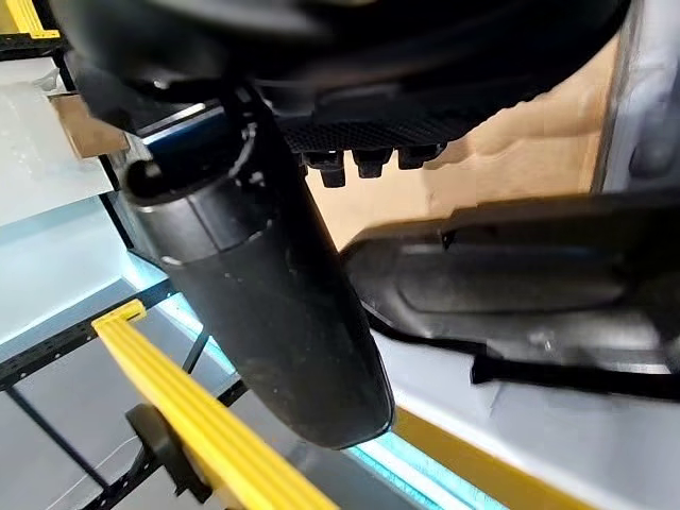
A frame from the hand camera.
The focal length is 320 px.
(1) camera to point (x=192, y=306) distance pls
Reply in plain English.
Solution: From where the picture was taken, point (x=192, y=306) is about 6.1 cm away.
(2) Point (x=251, y=372) is how far from the camera? Reply in plain English.
Solution: Point (x=251, y=372) is at a depth of 6.6 cm.
(3) How far off is point (x=430, y=119) from whoever took this picture? Reply in plain English.
Solution: Measured from the camera, point (x=430, y=119) is 6.3 cm away.
(4) Please tell me the depth of point (x=185, y=142) as seen from the camera. Reply in plain English.
Solution: Looking through the camera, point (x=185, y=142) is about 5.2 cm away.
(5) Depth of point (x=464, y=105) from the viewer? Reply in plain English.
Solution: The camera sees point (x=464, y=105) at a depth of 5.9 cm.
(6) How far does point (x=339, y=275) lie from the point of view of this shot? Reply in plain English.
Solution: Point (x=339, y=275) is at a depth of 6.8 cm.
(7) From this vantage point, how far off is point (x=368, y=343)? Reply in plain English.
Solution: Point (x=368, y=343) has a depth from the camera of 7.7 cm.
